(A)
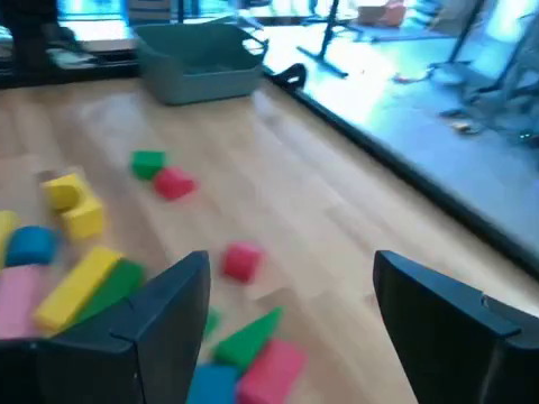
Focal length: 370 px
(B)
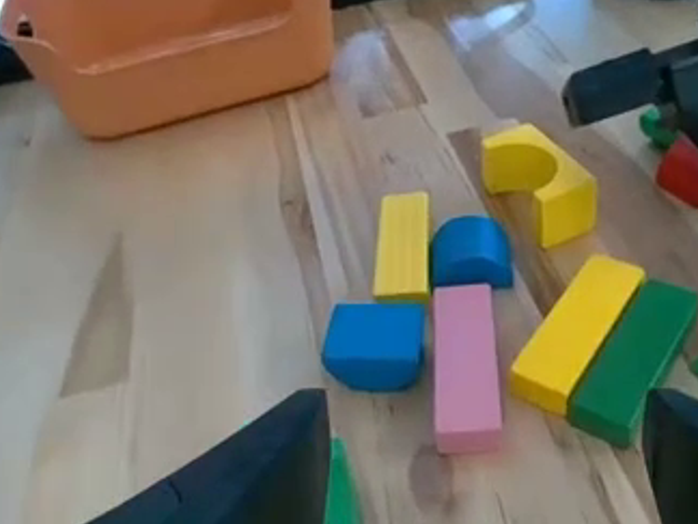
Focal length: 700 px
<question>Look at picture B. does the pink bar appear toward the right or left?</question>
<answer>Right.</answer>
